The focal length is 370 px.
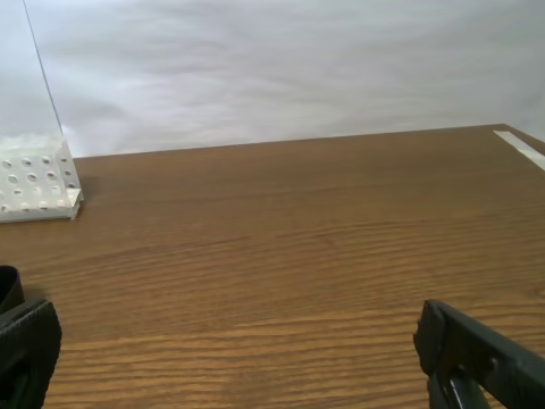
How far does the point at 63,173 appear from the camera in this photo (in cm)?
42.2

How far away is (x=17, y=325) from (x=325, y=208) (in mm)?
407

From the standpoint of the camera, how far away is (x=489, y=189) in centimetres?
51.3

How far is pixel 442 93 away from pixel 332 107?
19.2 cm

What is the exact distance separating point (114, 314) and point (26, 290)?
10.0 cm

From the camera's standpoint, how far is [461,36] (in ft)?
2.01

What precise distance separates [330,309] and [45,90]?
50.8 centimetres

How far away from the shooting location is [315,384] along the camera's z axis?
0.27 metres

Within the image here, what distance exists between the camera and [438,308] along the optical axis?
94mm

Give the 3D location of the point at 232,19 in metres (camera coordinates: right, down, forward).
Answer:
(-0.058, -0.264, 0.530)

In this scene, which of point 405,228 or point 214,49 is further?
point 214,49

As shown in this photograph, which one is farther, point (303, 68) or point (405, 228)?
point (303, 68)

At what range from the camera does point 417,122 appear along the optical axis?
68.2cm

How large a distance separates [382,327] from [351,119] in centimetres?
42.2

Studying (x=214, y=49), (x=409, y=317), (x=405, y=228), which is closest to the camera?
(x=409, y=317)

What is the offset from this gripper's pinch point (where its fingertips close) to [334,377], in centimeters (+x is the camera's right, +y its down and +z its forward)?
(5.4, 9.4, 17.4)

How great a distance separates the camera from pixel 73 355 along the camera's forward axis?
0.28 meters

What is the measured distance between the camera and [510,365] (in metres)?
0.07

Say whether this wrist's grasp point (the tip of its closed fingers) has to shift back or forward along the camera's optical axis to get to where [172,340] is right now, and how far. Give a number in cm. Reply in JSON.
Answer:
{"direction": "forward", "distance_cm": 19.6}

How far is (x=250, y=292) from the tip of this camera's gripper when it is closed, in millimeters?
250

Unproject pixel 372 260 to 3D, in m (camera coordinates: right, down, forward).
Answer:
(0.100, 0.057, 0.385)

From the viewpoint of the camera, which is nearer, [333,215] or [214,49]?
[333,215]

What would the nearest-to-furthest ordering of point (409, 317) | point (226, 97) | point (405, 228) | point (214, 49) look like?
point (409, 317), point (405, 228), point (214, 49), point (226, 97)

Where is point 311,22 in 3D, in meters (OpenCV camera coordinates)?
(0.056, -0.268, 0.556)

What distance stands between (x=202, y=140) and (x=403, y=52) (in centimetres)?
34.9

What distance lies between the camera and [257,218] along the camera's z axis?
44.5 cm

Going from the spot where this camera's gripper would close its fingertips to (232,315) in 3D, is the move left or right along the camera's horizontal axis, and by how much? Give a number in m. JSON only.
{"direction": "left", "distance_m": 0.026}
